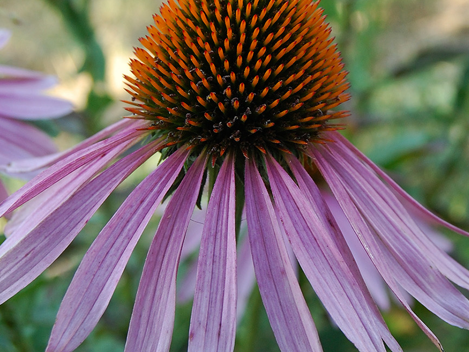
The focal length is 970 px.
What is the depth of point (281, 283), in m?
0.13
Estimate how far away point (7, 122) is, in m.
0.18
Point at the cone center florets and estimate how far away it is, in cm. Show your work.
Pixel: (238, 58)
Edges: (149, 122), (317, 5)
Size in pixels = sqrt((317 - 149)**2 + (122 - 5)**2) = 205 px
Actual size ~ 3.2 cm
Distance = focal length * actual size / size in pixels = 970 * 3.2 / 205 = 15.1 cm
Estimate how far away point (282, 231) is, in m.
0.14
